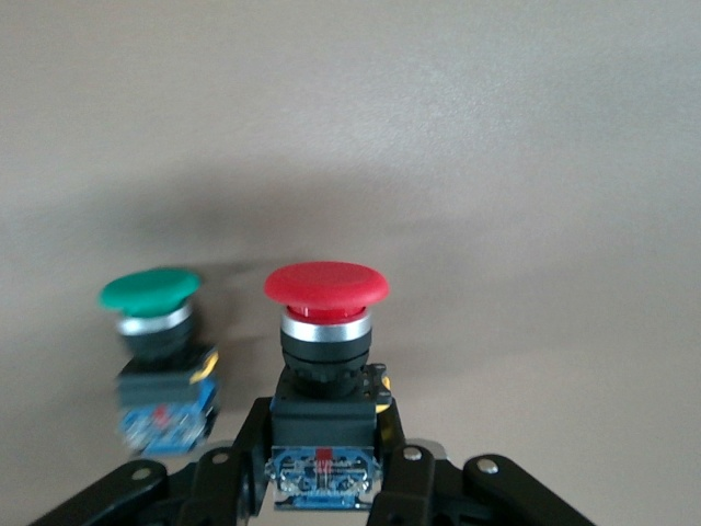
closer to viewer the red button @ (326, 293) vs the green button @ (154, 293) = red button
